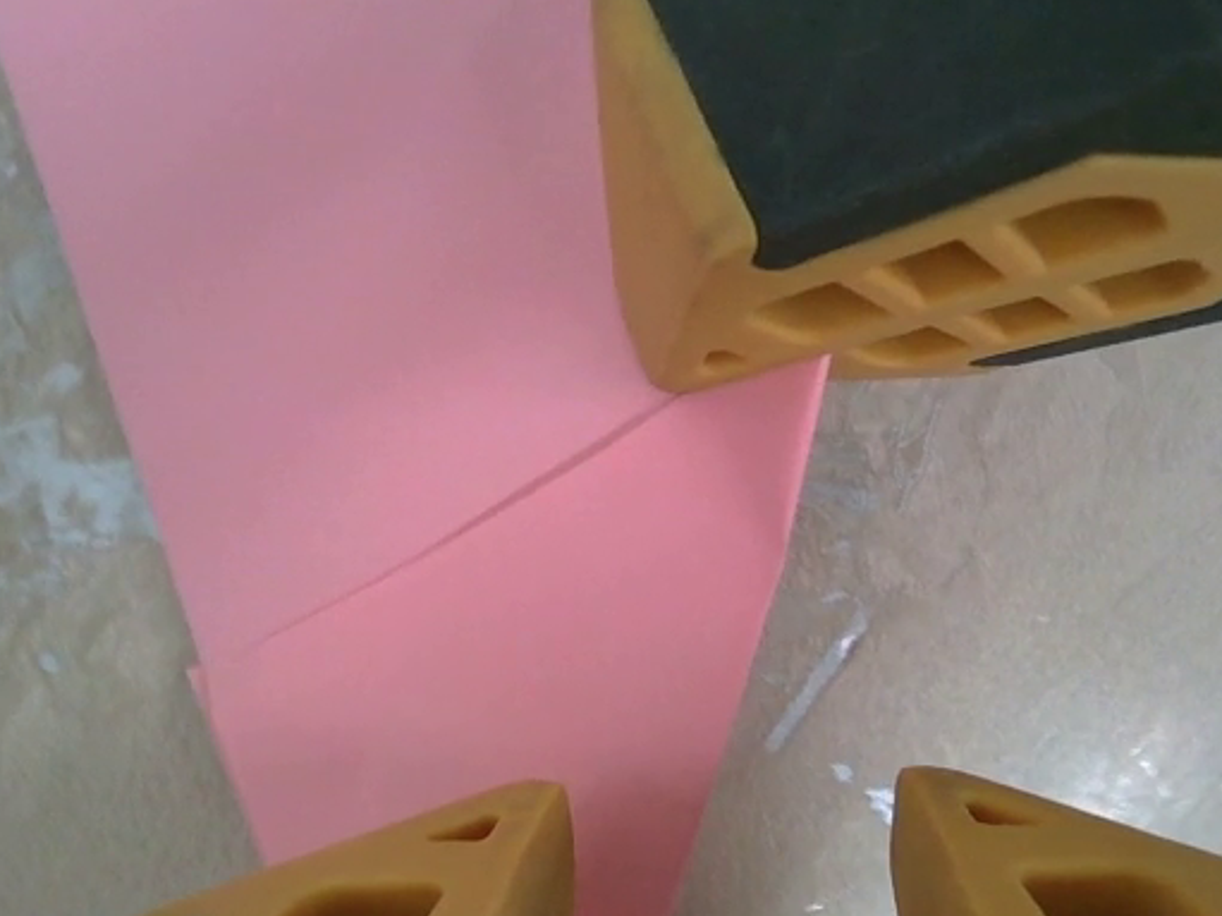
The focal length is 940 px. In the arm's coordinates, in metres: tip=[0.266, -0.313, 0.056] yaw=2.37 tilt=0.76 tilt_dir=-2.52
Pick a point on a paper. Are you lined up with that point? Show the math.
Paper: pixel (474, 560)
Where the gripper would land if lowered straight down: (677, 796)
Error right in the image ≈ -0.029 m
Error up in the image ≈ 0.032 m
Image right, in the arm's axes = (cos(yaw), sin(yaw)) = (cos(2.37), sin(2.37)) = (-0.717, 0.697)
Image up, in the arm's axes = (-sin(yaw), cos(yaw)) = (-0.697, -0.717)
Move = error right × image right + error up × image up = -0.029 × (-0.717, 0.697) + 0.032 × (-0.697, -0.717) = (-0.002, -0.043) m
Target = tip + move = (0.266, -0.313) + (-0.002, -0.043) = (0.264, -0.356) m
Length of the move = √((-0.002)² + (-0.043)²) = 0.043 m
Lined up (within 0.02 m)? 0.043 ≥ 0.02, so no
